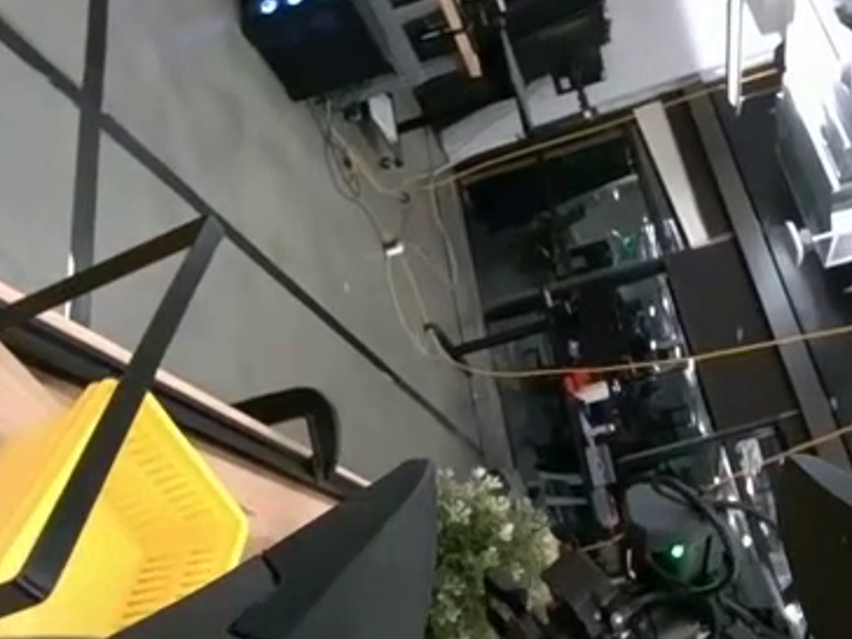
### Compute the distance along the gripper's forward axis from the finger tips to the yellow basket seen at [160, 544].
244 millimetres.

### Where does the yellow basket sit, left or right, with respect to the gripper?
Left.

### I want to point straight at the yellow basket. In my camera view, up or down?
Down.

